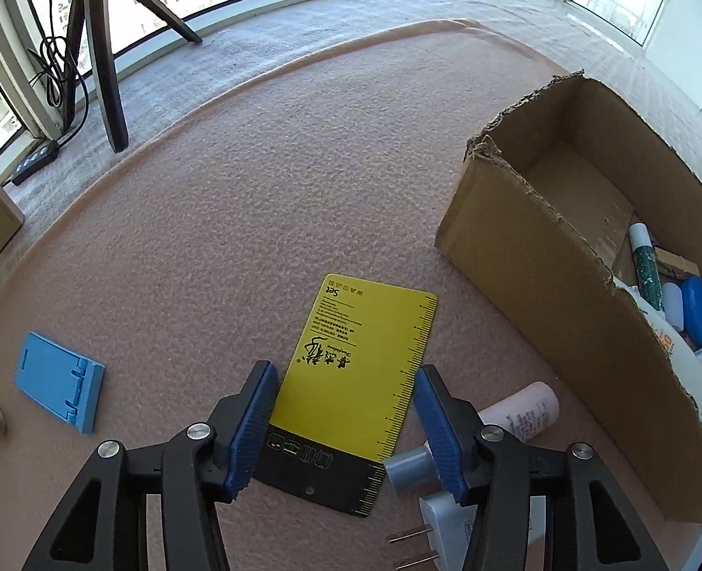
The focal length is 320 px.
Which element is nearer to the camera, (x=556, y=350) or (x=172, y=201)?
(x=556, y=350)

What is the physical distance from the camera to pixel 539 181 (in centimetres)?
16.5

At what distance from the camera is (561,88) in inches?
5.00

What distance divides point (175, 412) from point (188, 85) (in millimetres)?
262

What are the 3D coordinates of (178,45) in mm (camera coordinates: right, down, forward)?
(-200, -280, 256)

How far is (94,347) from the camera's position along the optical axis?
122mm

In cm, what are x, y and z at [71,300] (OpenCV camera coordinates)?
(-15.8, 0.9, 13.1)

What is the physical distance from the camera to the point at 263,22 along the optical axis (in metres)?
0.281

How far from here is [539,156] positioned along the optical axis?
17.1 centimetres

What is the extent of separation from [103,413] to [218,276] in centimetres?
9.0

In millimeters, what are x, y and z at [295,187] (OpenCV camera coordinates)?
(-29, -51, 162)

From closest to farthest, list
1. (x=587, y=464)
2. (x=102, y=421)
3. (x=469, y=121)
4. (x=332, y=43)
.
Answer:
(x=587, y=464), (x=102, y=421), (x=469, y=121), (x=332, y=43)

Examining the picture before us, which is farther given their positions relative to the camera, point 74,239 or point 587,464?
point 74,239

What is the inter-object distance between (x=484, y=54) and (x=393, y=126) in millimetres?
193

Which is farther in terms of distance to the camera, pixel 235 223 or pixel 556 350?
pixel 235 223

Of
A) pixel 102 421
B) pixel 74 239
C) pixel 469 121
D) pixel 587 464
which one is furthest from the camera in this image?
pixel 469 121

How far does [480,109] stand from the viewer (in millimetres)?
201

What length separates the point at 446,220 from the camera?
12.6cm

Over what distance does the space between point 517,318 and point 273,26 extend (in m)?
0.382

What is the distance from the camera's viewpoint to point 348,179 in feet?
0.541

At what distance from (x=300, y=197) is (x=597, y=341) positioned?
0.149 m

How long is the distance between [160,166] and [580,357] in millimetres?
248

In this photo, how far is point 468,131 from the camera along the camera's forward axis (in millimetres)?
188
